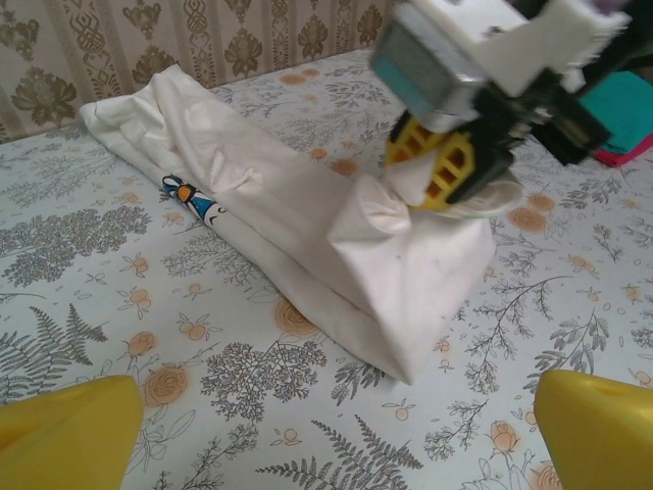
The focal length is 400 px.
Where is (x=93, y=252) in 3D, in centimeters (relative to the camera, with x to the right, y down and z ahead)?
(-20.4, 0.6, 34.1)

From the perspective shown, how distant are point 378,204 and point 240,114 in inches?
13.97

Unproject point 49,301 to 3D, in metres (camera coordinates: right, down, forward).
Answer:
(-0.216, 0.043, 0.303)

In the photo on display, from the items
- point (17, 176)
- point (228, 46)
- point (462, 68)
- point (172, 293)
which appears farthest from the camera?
point (228, 46)

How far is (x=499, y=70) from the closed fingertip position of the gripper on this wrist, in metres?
0.109

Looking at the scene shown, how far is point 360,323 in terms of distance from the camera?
0.306m

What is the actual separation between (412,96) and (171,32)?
52.0 centimetres

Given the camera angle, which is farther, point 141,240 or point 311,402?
point 141,240

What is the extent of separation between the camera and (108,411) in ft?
0.272

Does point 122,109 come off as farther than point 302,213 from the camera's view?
Yes

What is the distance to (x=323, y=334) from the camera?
29.8cm

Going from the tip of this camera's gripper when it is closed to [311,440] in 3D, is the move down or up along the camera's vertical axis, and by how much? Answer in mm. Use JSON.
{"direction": "down", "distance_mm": 86}

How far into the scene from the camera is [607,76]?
178 millimetres

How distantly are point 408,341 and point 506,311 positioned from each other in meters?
0.124

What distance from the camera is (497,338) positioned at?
304 millimetres

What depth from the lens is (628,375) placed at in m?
0.289

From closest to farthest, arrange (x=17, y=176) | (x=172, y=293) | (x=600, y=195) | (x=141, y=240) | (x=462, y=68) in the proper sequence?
(x=462, y=68)
(x=172, y=293)
(x=141, y=240)
(x=17, y=176)
(x=600, y=195)

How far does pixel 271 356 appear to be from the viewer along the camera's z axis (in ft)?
0.926

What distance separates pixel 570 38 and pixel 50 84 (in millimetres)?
560

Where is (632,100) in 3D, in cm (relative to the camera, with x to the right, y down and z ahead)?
(39.5, -19.0, 51.5)

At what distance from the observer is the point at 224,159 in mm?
436

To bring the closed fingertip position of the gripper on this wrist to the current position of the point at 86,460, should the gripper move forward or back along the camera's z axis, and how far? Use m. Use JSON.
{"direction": "back", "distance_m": 0.018}

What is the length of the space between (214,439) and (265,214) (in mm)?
204

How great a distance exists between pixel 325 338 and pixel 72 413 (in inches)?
9.07

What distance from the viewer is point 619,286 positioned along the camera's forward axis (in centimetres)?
35.0

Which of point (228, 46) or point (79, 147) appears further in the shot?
point (228, 46)

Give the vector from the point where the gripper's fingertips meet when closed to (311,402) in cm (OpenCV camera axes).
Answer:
(-1.4, 6.9, 16.7)
